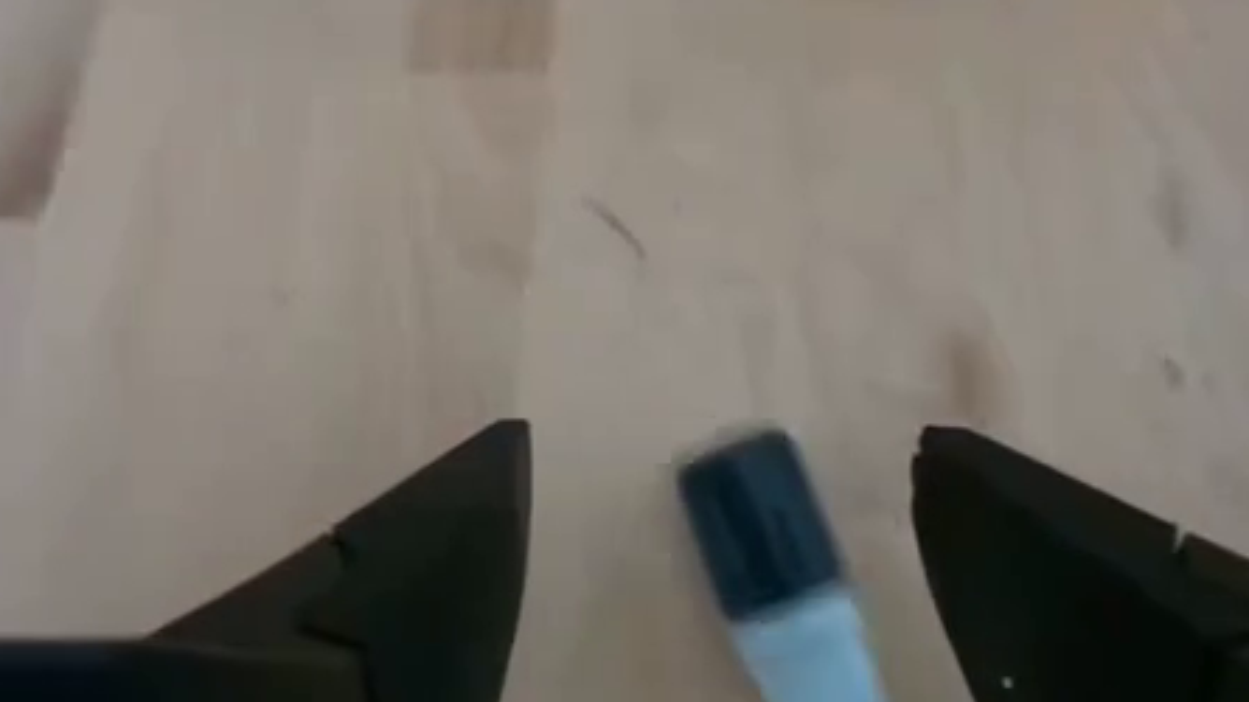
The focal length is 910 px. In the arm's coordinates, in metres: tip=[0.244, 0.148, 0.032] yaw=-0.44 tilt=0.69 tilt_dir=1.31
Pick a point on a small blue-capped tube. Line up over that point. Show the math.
Small blue-capped tube: pixel (773, 605)
Spot straight below the gripper: (728, 479)
Error right in the picture ~ 0.006 m
Error up in the picture ~ -0.017 m
Picture right, in the arm's axes = (cos(yaw), sin(yaw)) = (cos(-0.44), sin(-0.44)) = (0.905, -0.426)
Picture up, in the arm's axes = (-sin(yaw), cos(yaw)) = (0.426, 0.905)
Move = error right * picture right + error up * picture up = 0.006 * (0.905, -0.426) + (-0.017) * (0.426, 0.905) = (-0.002, -0.018) m
Target = tip + move = (0.244, 0.148) + (-0.002, -0.018) = (0.242, 0.130) m
Length of the move = sqrt((-0.002)**2 + (-0.018)**2) = 0.018 m
Already lined up (within 0.02 m)? 0.018 < 0.02, so yes
